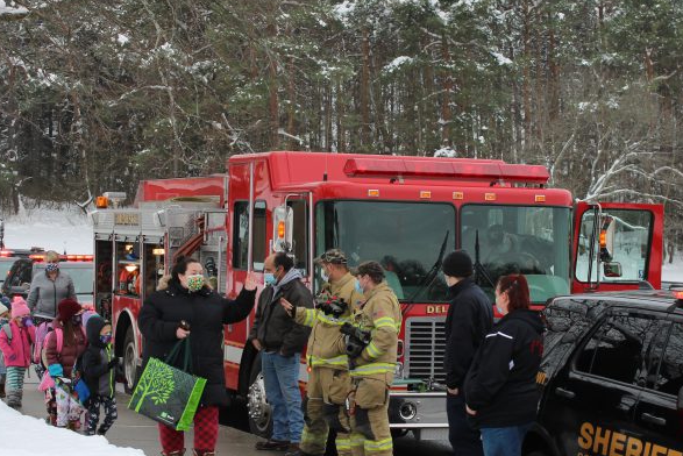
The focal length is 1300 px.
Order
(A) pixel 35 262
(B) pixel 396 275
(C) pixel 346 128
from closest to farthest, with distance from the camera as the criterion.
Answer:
(B) pixel 396 275, (A) pixel 35 262, (C) pixel 346 128

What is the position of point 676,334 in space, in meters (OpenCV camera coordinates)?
(1.99, 0.63, 7.74)

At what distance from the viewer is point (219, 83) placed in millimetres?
23593

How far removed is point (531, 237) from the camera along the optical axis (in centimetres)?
1239

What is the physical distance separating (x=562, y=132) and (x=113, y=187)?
27.8m

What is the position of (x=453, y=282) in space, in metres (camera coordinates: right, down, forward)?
(0.77, 0.37, 8.98)

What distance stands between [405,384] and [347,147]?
137ft

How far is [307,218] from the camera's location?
12.0 meters

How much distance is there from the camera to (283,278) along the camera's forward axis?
11.4 meters

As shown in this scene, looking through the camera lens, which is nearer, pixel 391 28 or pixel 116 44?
pixel 116 44

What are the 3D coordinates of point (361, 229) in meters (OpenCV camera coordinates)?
(0.18, 0.02, 11.91)

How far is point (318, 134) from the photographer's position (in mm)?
48686

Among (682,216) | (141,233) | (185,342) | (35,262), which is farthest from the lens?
(682,216)

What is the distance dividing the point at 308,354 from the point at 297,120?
1286 inches

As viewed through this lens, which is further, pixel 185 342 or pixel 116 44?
pixel 116 44

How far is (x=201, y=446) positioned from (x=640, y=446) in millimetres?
3461

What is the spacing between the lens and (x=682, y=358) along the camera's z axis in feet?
25.0

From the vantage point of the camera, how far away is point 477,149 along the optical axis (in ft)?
174

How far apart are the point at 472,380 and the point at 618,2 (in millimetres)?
62402

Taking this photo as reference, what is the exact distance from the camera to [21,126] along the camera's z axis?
72662 millimetres

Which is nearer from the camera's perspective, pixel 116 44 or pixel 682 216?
pixel 116 44

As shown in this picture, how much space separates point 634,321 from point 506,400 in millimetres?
943

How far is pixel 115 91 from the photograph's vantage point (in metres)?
18.3
